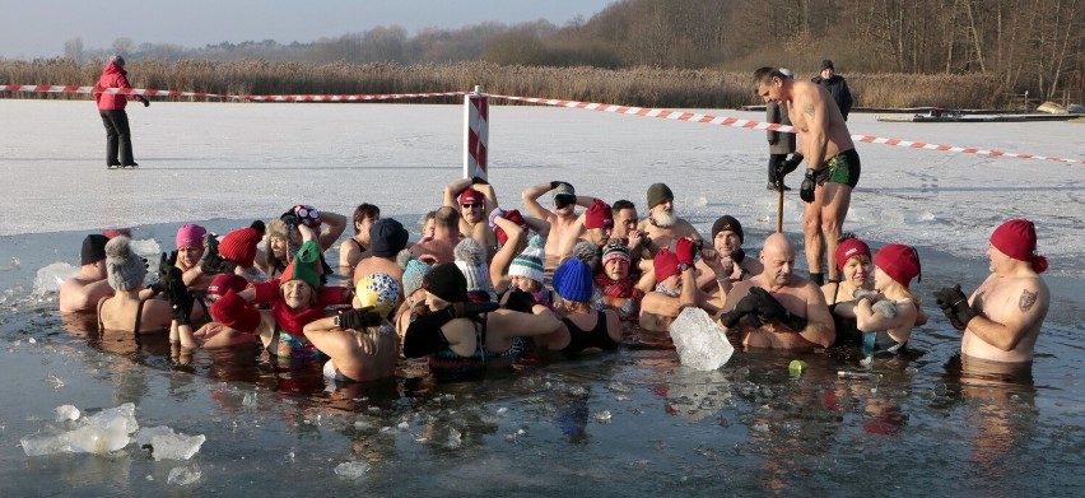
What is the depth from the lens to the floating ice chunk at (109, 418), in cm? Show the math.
Edge pixels: (86, 422), (135, 413)
Actual span across the line of sight ~ 19.4 cm
Apparent span = sqrt((135 - 86)**2 + (422 - 413)**2) = 50 px
Focal length ~ 1210 px
Distance from the camera = focal length * actual span / apparent span = 1210 * 19.4 / 50 = 469.5 cm
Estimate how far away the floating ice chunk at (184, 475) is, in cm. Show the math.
Edge pixels: (167, 476), (201, 476)
Actual span across the line of sight ~ 11.7 cm
Apparent span = 201 - 167 = 34 px
Distance from the camera = focal length * actual span / apparent span = 1210 * 11.7 / 34 = 416.4 cm
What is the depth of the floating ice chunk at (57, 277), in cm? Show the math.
Edge pixels: (33, 287), (78, 268)
Actual span across the line of sight ~ 31.8 cm
Apparent span = sqrt((78 - 33)**2 + (287 - 268)**2) = 49 px
Distance from the camera = focal length * actual span / apparent span = 1210 * 31.8 / 49 = 785.3 cm
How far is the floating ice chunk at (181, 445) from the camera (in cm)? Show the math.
Edge pixels: (149, 443), (205, 442)
Actual span across the line of sight ~ 20.5 cm
Apparent span = sqrt((205 - 149)**2 + (443 - 442)**2) = 56 px
Distance from the camera = focal length * actual span / apparent span = 1210 * 20.5 / 56 = 442.9 cm
